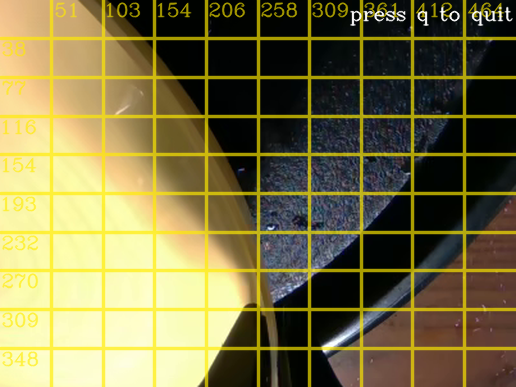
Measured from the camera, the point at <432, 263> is 12.2cm away.
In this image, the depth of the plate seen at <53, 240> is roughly 11.5cm.
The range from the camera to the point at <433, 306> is 15.5cm.
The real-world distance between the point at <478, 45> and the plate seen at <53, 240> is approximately 12.3cm.
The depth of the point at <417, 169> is 12.1cm.
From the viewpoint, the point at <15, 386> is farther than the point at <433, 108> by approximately 3.3cm.
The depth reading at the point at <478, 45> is 10.3cm.
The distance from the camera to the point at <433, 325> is 16.0cm.
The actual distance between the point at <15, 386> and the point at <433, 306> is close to 15.2cm.
